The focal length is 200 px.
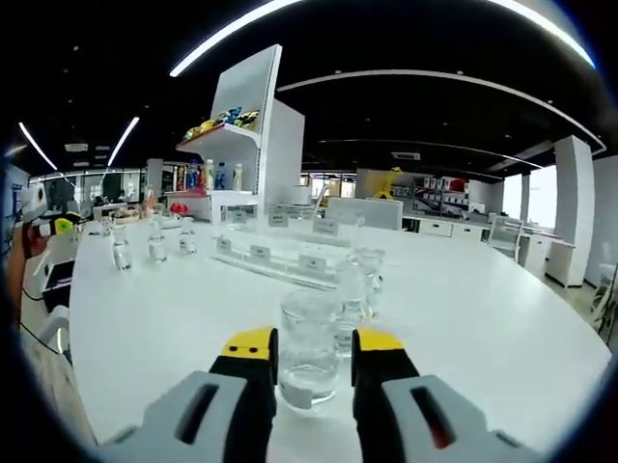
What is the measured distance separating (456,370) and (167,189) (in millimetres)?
8671

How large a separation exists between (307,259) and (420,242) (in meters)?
0.601

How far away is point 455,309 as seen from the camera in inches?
10.05

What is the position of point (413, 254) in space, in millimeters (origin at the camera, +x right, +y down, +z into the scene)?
(300, 68, 583)

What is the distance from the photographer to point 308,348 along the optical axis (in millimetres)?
106

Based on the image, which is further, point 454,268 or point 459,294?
point 454,268

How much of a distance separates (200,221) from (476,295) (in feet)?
3.880

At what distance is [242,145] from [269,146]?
2037mm

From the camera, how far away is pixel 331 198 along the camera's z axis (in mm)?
1261

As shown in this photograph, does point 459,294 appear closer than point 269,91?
Yes

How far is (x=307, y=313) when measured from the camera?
104 mm

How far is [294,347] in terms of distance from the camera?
107mm

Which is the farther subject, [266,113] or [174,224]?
[266,113]

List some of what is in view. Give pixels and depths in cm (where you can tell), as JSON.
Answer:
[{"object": "shelf", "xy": [246, 164], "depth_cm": 120.4}, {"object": "rack", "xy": [280, 260], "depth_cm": 37.4}, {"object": "counter", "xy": [483, 318]}, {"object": "clear bottle", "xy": [309, 347]}]

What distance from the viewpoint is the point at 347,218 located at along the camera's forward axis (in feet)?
4.004

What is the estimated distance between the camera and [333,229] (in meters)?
0.374

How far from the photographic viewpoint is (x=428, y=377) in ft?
0.163

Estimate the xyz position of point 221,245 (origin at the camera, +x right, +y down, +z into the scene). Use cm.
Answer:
(-22.0, 3.1, 43.1)
